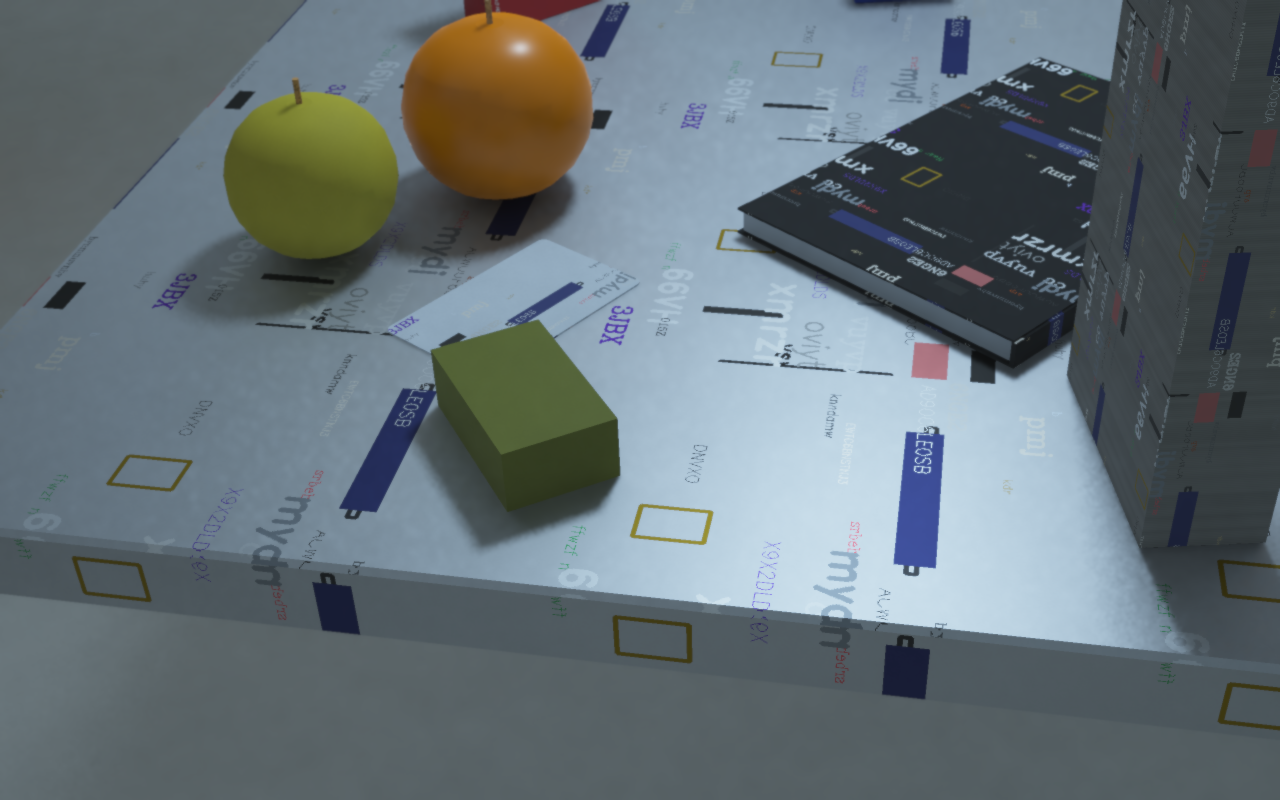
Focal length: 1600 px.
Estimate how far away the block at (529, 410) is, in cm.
55.6
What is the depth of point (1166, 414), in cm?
45.6
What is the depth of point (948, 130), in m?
0.692
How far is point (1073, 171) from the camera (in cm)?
65.8
